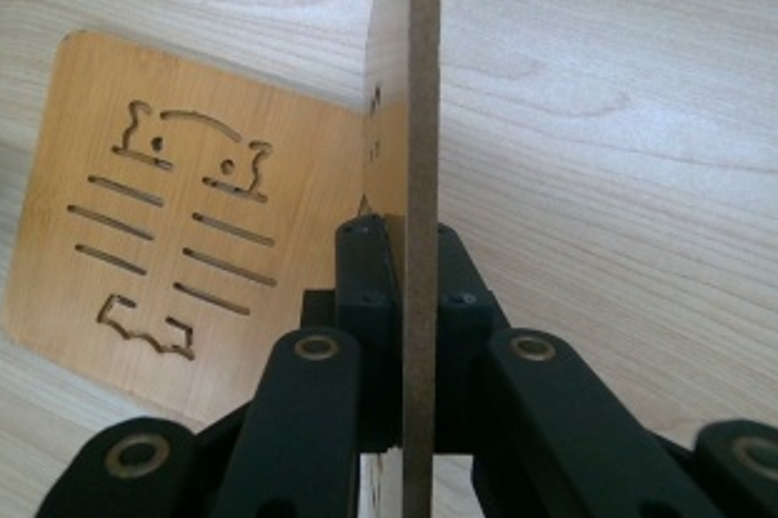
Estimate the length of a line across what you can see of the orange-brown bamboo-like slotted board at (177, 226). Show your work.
Physical size ≈ 13.7 cm
Endpoints: (128, 389), (225, 73)
Size in the image = √((225 - 128)² + (389 - 73)²) = 331 px
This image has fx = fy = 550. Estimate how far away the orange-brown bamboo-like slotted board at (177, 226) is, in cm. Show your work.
Distance from the camera = focal length · physical size / size in the image = 550 · 13.7 / 331 = 22.8 cm
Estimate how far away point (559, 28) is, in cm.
19.3
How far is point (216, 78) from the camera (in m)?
0.21
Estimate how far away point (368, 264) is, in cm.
9.1
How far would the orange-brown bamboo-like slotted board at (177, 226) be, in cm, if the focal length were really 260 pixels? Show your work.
Distance from the camera = focal length · physical size / size in the image = 260 · 13.7 / 331 = 10.8 cm
